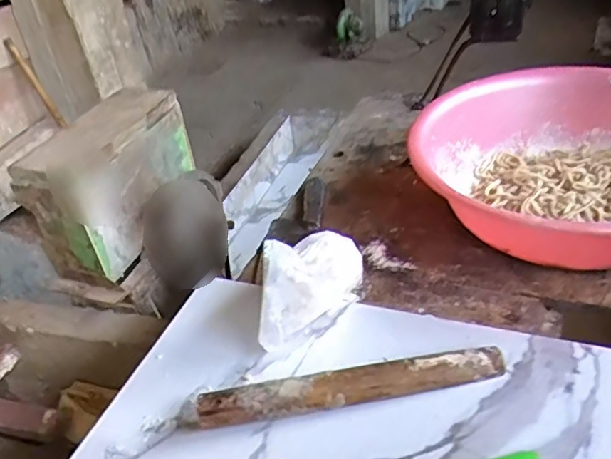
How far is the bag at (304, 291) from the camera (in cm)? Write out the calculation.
Endpoints: (275, 239), (275, 352)
Real span ≈ 12.9 cm
Span in pixels = 352 - 239 = 113 px
Focal length ≈ 570 px
Distance = focal length × real span / span in pixels = 570 × 12.9 / 113 = 65.1 cm
